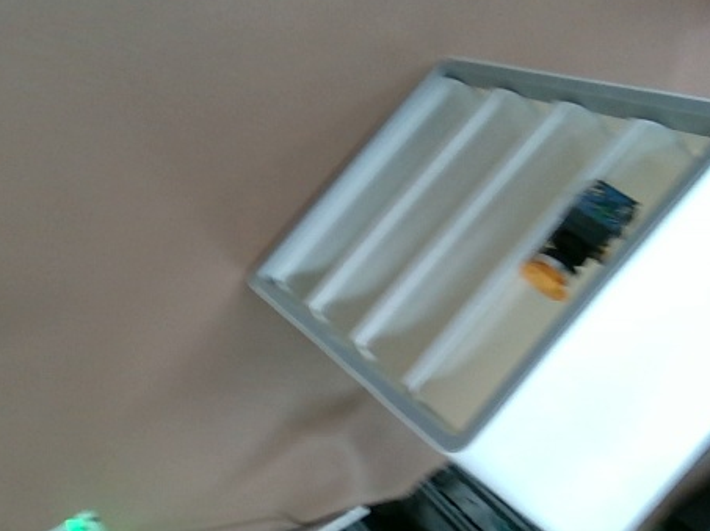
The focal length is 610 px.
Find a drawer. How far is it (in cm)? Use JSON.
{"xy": [488, 235], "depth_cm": 47.9}
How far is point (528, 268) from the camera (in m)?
0.411
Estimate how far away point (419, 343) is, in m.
0.472
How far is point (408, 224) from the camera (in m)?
0.513
